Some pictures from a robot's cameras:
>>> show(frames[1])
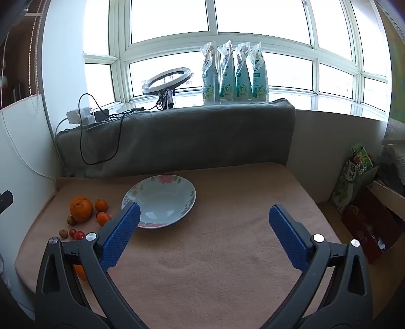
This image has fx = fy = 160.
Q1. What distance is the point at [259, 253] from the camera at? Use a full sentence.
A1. The estimated depth of the point at [259, 253] from the camera is 8.7 inches.

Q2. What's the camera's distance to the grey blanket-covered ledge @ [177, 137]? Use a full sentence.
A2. The camera is separated from the grey blanket-covered ledge @ [177, 137] by 15.6 inches.

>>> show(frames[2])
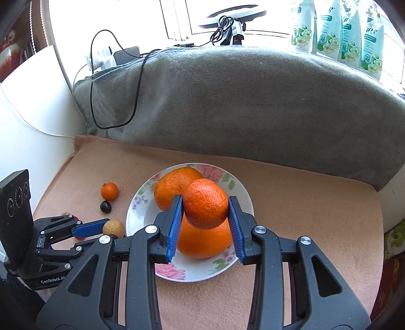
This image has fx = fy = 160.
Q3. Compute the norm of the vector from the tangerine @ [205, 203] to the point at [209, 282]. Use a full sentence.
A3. The distance separating the tangerine @ [205, 203] and the point at [209, 282] is roughly 5.3 inches.

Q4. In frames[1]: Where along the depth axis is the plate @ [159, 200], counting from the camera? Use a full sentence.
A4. In camera coordinates, the plate @ [159, 200] has a depth of 14.5 inches.

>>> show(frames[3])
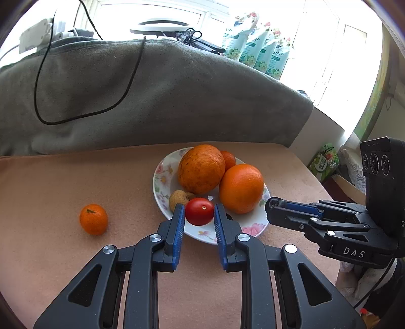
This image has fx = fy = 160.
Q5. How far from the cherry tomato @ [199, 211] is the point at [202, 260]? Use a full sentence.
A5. The cherry tomato @ [199, 211] lies at a distance from the point at [202, 260] of about 3.5 inches.

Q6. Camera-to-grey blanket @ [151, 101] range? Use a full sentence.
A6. The distance between the lens and the grey blanket @ [151, 101] is 8.0 inches.

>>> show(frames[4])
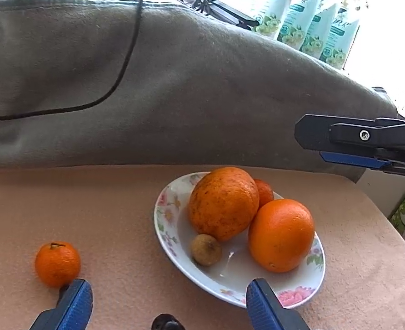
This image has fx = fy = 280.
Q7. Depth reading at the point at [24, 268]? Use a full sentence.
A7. Along the camera's viewing axis, the point at [24, 268] is 7.1 inches out.

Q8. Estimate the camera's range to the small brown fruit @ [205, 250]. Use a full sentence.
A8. The range from the camera to the small brown fruit @ [205, 250] is 8.9 inches.

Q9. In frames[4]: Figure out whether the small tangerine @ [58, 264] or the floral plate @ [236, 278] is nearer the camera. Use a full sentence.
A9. Of the floral plate @ [236, 278] and the small tangerine @ [58, 264], the one in front from the camera's view is the small tangerine.

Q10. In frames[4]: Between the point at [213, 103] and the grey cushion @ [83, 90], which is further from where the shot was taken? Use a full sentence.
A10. Of the grey cushion @ [83, 90] and the point at [213, 103], the camera is farther from the point at [213, 103].

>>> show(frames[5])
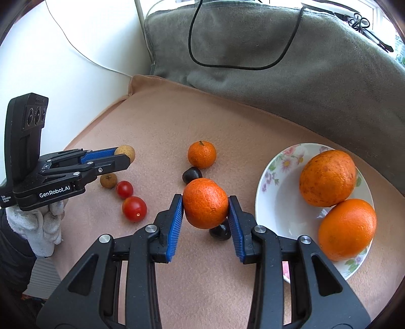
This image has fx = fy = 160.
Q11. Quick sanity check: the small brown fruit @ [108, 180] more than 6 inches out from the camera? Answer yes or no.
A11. yes

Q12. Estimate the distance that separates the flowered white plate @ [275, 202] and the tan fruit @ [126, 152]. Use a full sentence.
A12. Measured in 3D, the distance from the flowered white plate @ [275, 202] to the tan fruit @ [126, 152] is 7.2 inches.

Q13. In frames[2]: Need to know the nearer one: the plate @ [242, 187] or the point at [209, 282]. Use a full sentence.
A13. From the camera's viewpoint, the closer of the plate @ [242, 187] and the point at [209, 282] is the point at [209, 282].

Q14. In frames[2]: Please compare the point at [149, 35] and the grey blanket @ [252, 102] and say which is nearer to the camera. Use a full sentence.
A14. Of the point at [149, 35] and the grey blanket @ [252, 102], the lower depth value goes to the grey blanket @ [252, 102].

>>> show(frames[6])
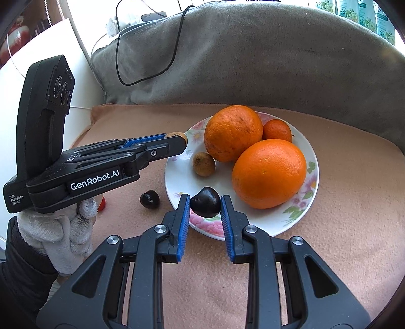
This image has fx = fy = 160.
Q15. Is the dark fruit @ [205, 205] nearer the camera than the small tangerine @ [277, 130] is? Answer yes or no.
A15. yes

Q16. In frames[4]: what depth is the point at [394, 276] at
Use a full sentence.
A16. The point at [394, 276] lies at roughly 12.3 inches from the camera.

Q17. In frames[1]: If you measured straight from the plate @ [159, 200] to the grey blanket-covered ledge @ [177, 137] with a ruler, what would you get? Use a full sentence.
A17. The Euclidean distance from the plate @ [159, 200] to the grey blanket-covered ledge @ [177, 137] measures 6.6 inches.

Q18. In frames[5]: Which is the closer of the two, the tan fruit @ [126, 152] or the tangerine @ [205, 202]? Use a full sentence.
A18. From the camera's viewpoint, the closer of the tan fruit @ [126, 152] and the tangerine @ [205, 202] is the tangerine.

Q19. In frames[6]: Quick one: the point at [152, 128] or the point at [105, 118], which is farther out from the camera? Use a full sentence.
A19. Of the two, the point at [105, 118] and the point at [152, 128], the farther is the point at [105, 118].

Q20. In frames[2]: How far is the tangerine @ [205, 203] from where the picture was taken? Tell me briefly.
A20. The tangerine @ [205, 203] is at a depth of 4.0 inches.

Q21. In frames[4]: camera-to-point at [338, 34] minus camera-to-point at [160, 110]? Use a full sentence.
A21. Along the depth axis, the point at [338, 34] lies beyond the point at [160, 110] by 9.8 inches.

